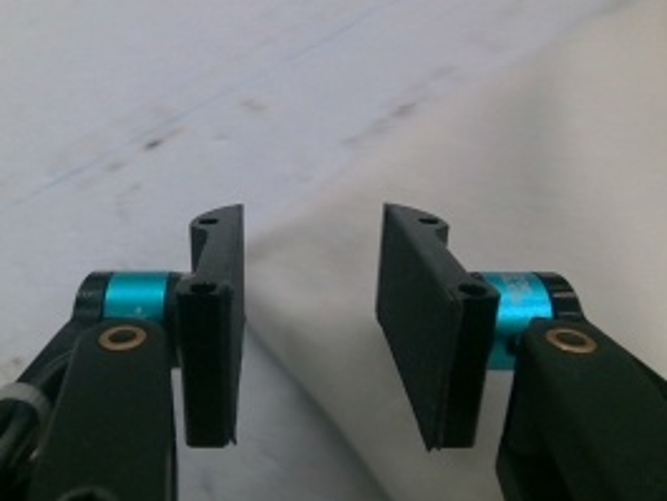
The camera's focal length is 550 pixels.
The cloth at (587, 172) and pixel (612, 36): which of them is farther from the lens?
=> pixel (612, 36)
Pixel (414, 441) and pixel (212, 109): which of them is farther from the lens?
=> pixel (212, 109)
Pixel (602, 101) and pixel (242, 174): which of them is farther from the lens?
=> pixel (602, 101)
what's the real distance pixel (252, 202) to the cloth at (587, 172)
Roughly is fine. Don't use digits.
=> nine centimetres
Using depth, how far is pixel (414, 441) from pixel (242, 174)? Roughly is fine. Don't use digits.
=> eight centimetres
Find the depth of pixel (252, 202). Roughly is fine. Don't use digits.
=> fifteen centimetres
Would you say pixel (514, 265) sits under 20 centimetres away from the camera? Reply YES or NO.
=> YES
